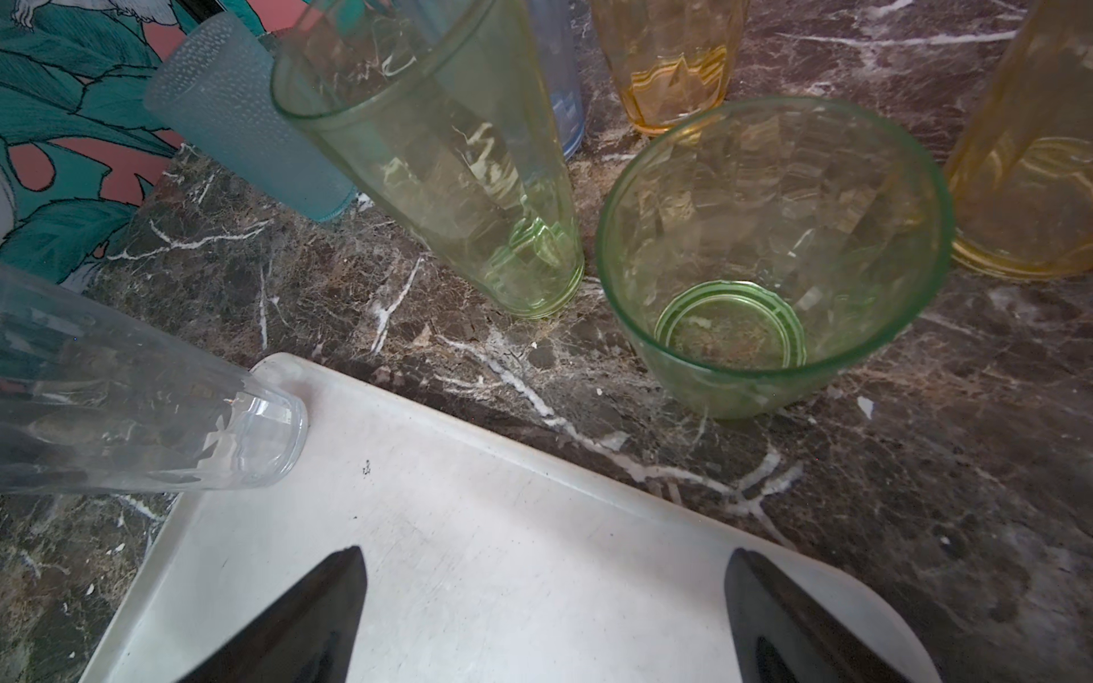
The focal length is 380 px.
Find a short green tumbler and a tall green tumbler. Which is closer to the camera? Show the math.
Short green tumbler: at (776, 235), depth: about 15.0 cm
Tall green tumbler: at (407, 86), depth: about 9.7 cm
Comparison: 9.7 < 15.0
Closer: tall green tumbler
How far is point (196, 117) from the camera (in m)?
0.235
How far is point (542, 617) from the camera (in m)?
0.167
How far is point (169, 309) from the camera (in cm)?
36.7
